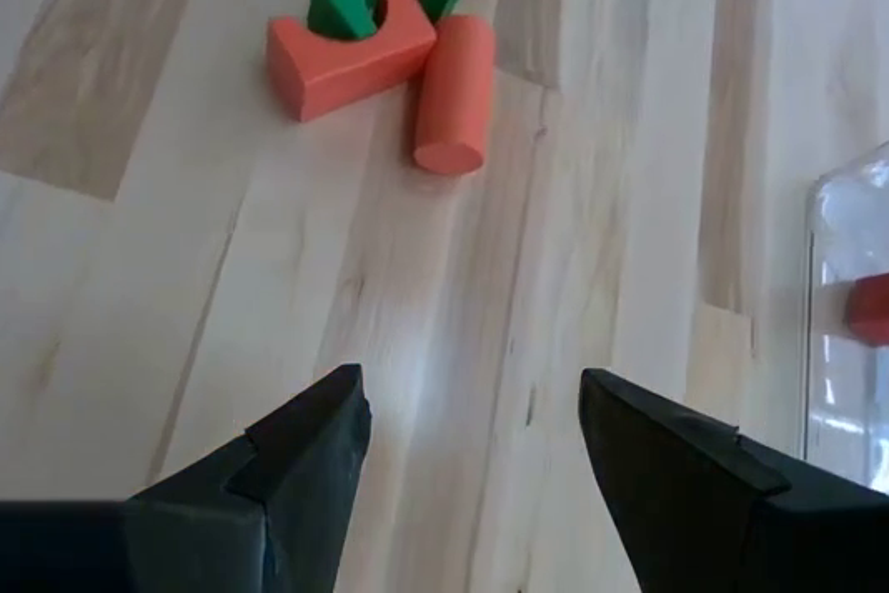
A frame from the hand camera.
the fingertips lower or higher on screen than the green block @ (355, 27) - lower
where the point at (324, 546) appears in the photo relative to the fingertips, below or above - below
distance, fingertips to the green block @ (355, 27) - 16.3 cm
